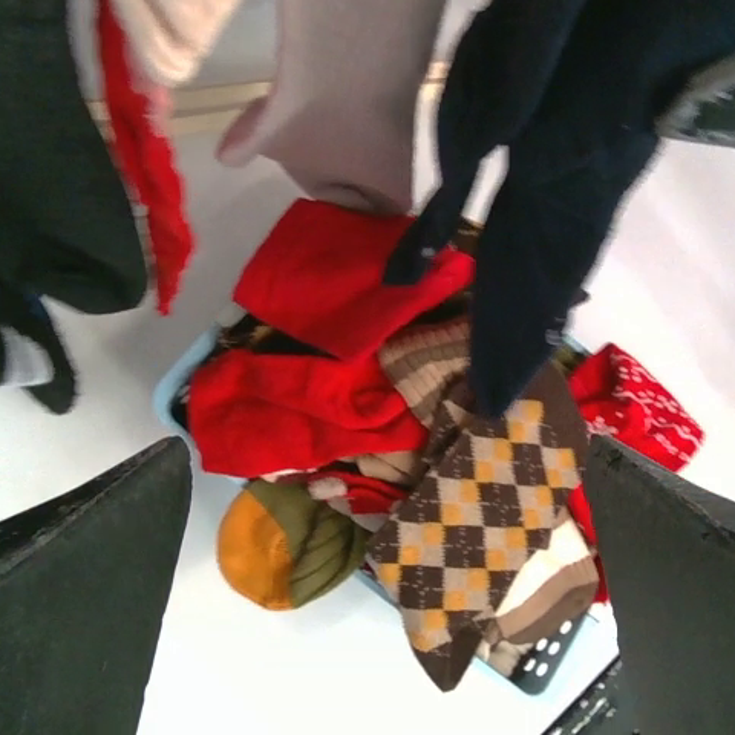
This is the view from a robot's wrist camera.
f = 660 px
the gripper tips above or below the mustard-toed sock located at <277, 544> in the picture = above
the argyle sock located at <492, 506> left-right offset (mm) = right: 54
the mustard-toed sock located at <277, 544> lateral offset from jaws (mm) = left: 62
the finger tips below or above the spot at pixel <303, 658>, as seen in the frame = above
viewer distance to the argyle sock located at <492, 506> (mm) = 351
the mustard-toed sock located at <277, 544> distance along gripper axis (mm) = 75
